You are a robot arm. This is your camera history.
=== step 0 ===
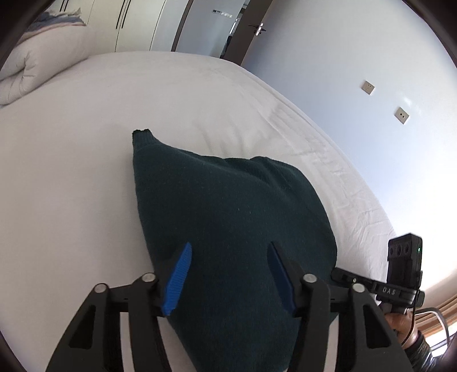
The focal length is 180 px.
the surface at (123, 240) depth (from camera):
152 millimetres
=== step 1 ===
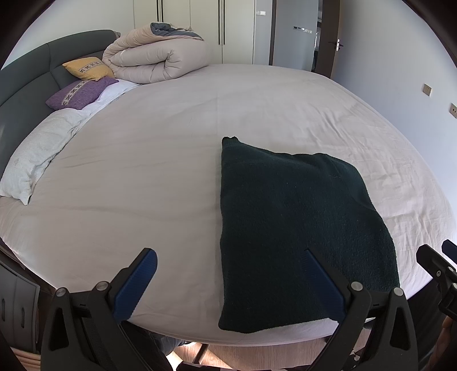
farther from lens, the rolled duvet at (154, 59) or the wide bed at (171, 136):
the rolled duvet
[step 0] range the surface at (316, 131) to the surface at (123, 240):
607 millimetres
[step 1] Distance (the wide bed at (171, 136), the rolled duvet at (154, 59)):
856 millimetres
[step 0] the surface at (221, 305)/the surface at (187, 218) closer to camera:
the surface at (221, 305)
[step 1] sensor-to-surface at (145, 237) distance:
220 millimetres
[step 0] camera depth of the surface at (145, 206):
136 millimetres
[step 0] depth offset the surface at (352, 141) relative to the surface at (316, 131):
553 millimetres
